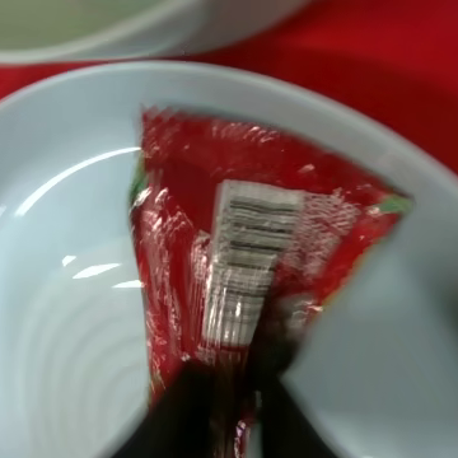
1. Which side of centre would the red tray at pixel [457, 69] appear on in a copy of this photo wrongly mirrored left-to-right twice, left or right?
right
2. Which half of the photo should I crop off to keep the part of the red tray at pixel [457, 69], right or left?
left
